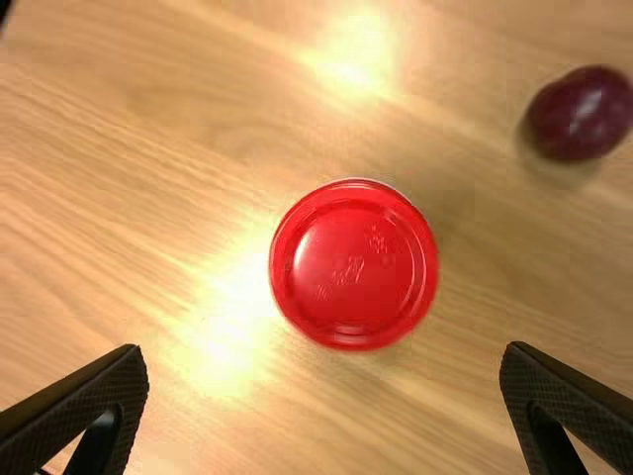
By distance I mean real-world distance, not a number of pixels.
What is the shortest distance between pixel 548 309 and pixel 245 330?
0.192 metres

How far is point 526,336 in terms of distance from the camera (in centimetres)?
23.9

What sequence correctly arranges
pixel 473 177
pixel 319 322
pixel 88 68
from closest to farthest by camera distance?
1. pixel 319 322
2. pixel 473 177
3. pixel 88 68

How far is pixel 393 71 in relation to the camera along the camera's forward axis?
24.5 cm

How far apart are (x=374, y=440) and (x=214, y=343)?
0.402 ft

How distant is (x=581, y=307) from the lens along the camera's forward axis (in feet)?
0.773

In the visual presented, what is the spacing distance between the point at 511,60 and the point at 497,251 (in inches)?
4.68

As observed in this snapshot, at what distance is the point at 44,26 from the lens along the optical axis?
0.881 feet

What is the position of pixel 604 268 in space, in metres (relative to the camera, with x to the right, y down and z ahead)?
(0.174, 0.020, 0.234)

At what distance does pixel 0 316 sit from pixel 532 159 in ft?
1.239

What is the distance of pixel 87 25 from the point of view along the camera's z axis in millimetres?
265

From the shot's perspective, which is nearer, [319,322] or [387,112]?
[319,322]

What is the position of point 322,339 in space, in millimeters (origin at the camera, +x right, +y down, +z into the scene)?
(1, 38, 142)

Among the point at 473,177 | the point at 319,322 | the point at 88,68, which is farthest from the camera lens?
the point at 88,68

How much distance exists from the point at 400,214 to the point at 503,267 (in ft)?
0.451

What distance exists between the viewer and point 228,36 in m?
0.255

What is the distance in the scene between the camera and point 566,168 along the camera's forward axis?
235 millimetres

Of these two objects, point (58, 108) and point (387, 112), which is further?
point (58, 108)

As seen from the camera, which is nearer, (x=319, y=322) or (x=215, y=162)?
(x=319, y=322)

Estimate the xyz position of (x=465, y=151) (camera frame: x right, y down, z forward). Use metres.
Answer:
(0.091, -0.052, 0.241)

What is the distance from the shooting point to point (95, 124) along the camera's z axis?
266 millimetres

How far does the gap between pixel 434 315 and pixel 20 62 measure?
0.334m

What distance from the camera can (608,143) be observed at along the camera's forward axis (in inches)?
8.02
